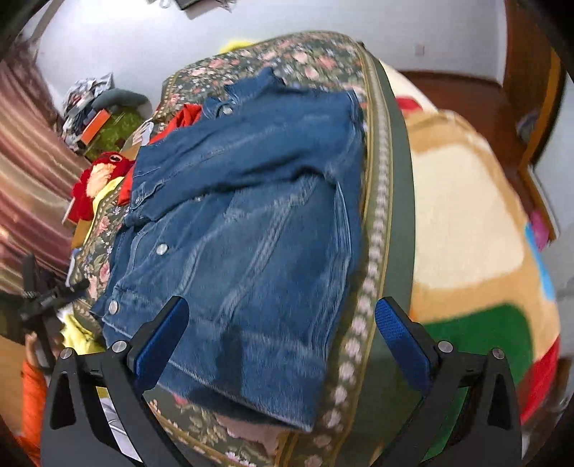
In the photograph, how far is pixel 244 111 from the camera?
0.346 meters

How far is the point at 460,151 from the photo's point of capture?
0.206 metres

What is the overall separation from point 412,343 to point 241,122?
386 mm

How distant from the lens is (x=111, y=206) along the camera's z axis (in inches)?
18.20

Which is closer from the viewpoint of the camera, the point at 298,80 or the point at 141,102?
the point at 298,80

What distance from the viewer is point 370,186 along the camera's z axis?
24.1 cm

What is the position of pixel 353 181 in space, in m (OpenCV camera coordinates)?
(0.076, -0.058, 0.216)

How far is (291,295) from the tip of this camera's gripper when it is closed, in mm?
23

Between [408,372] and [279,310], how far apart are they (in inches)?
3.69

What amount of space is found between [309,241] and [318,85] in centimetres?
35.8

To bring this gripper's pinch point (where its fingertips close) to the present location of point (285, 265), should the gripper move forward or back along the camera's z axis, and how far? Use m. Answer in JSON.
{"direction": "forward", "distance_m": 0.050}

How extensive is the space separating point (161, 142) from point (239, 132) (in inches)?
9.51

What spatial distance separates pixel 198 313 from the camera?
0.155m

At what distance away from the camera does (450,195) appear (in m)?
0.194

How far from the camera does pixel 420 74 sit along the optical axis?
41.42 inches

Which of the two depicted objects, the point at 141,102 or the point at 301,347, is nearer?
the point at 301,347

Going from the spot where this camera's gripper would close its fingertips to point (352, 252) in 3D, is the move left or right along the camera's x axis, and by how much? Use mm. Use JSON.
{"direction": "right", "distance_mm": 57}

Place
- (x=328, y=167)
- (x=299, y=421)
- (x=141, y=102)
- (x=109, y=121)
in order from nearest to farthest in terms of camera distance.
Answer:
(x=299, y=421) → (x=328, y=167) → (x=109, y=121) → (x=141, y=102)

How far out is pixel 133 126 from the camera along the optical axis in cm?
136.0

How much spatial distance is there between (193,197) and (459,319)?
35.4cm

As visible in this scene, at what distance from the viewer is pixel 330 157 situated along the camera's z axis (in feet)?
0.773

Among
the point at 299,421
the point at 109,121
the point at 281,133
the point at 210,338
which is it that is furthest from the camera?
the point at 109,121

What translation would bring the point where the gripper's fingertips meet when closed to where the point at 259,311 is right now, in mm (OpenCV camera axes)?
(-15, 15, 16)

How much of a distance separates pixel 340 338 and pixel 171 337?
4.41 inches

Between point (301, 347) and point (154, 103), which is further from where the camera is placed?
point (154, 103)

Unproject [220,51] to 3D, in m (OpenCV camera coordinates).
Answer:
(-0.411, -1.264, 1.072)

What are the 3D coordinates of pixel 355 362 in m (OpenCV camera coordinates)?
(0.052, 0.087, 0.130)
